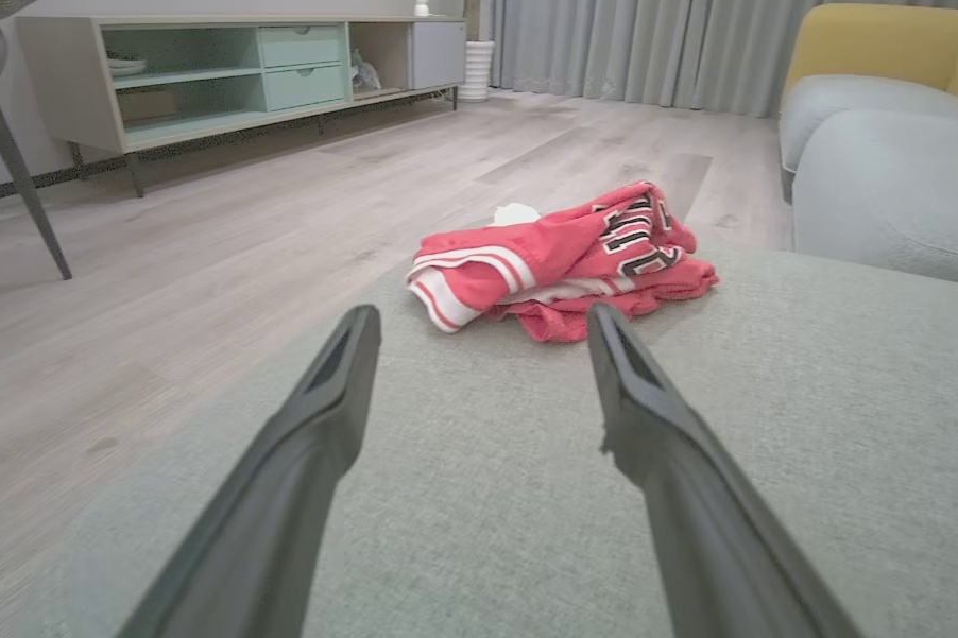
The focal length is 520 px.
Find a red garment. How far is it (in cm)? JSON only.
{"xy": [600, 252], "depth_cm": 30.8}
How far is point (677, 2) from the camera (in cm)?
328.3
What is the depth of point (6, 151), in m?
0.965
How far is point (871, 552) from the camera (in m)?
0.187
